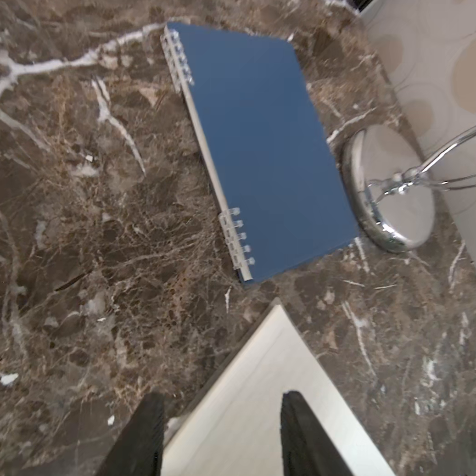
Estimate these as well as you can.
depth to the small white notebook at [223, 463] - 198 mm
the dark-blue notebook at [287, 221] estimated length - 210 mm
